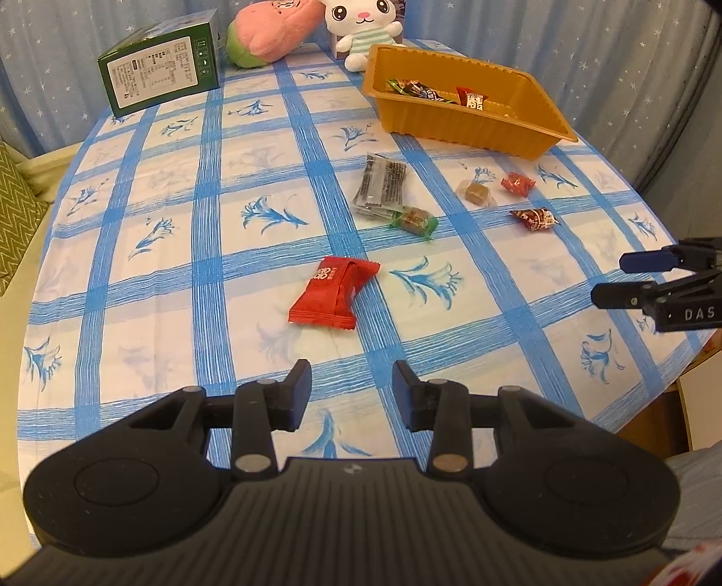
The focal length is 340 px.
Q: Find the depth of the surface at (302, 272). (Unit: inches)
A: about 10.5 inches
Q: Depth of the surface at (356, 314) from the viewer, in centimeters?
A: about 24.8 centimeters
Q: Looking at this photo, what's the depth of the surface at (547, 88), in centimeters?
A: about 80.0 centimeters
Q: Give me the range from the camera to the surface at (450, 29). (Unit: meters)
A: about 0.680 meters
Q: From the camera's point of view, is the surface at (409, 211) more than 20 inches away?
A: no
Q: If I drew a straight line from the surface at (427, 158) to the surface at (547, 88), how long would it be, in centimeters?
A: about 83.8 centimeters
